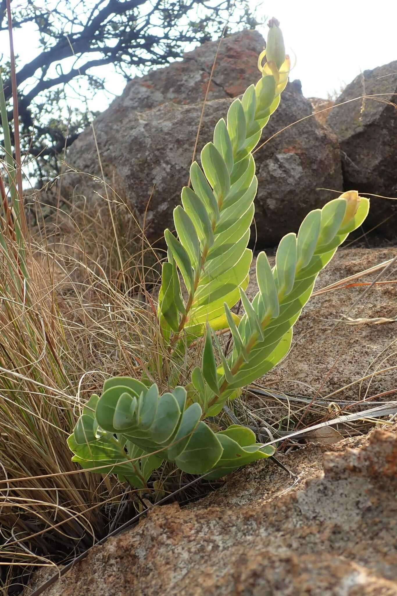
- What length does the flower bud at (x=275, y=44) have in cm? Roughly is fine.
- It comes to about 4 cm.
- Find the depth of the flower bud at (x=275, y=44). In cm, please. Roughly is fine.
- 51 cm or so.
